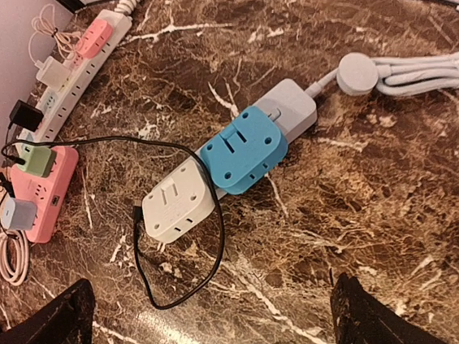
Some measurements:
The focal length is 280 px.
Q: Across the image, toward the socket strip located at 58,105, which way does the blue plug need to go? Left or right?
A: Left.
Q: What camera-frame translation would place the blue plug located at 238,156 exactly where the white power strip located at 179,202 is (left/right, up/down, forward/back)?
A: Left: 46 mm, then down: 37 mm, then forward: 5 mm.
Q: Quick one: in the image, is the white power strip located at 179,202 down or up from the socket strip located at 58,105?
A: Down.
